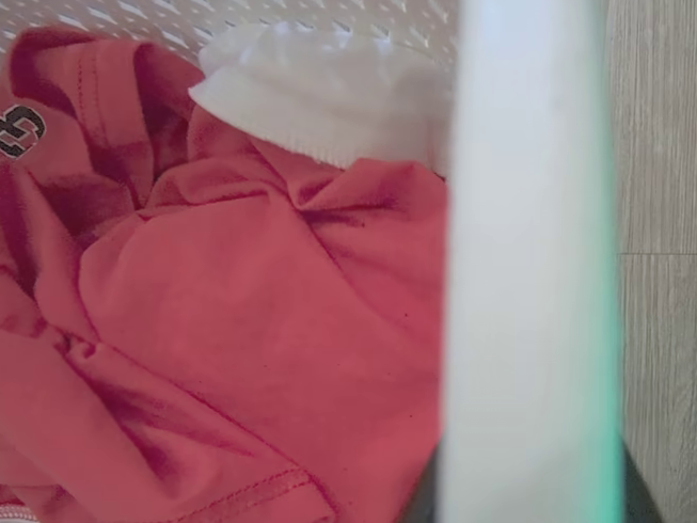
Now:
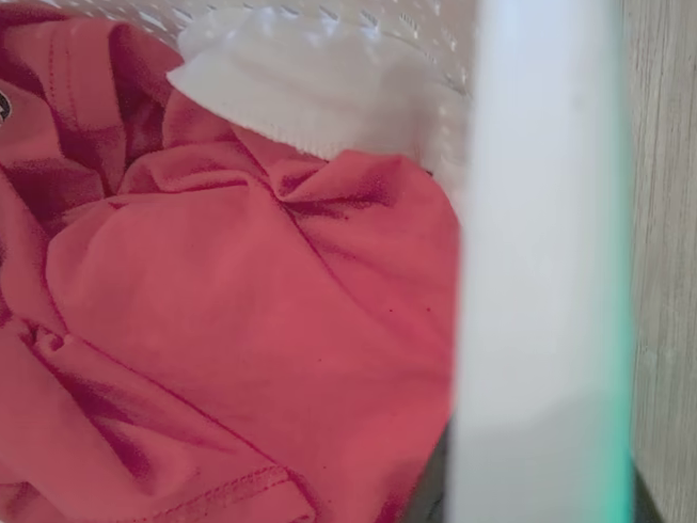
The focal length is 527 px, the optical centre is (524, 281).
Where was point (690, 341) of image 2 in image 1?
[664, 47]
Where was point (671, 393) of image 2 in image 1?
[652, 85]
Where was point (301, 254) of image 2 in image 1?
moved
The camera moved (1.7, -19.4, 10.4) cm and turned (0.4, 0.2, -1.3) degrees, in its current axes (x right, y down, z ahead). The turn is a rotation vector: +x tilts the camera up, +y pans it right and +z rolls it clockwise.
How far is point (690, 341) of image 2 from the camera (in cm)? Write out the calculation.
In image 1: (664, 47)
Lens distortion: small
Corrected for the turn = (664, 47) rotated by (-0.4, -0.2, 1.3) degrees = (667, 55)
Parallax in y = 55 - 341 = -286 px
Pixels from centre = 55 - 281 = -226 px
Depth = (focal length * move down - pixels from centre * move ahead) / parallax = (527 * (-19.4) - (-226) * 10.4) / (-286) = (-10223.8 - (-2350.4)) / (-286) = -7873.4 / (-286) = 27.5 cm
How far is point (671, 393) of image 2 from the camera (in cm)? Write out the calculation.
In image 1: (652, 85)
Lens distortion: small
Corrected for the turn = (652, 85) rotated by (-0.4, -0.2, 1.3) degrees = (654, 92)
Parallax in y = 92 - 393 = -301 px
Pixels from centre = 92 - 281 = -189 px
Depth = (focal length * move down - pixels from centre * move ahead) / parallax = (527 * (-19.4) - (-189) * 10.4) / (-301) = (-10223.8 - (-1965.6)) / (-301) = -8258.2 / (-301) = 27.4 cm
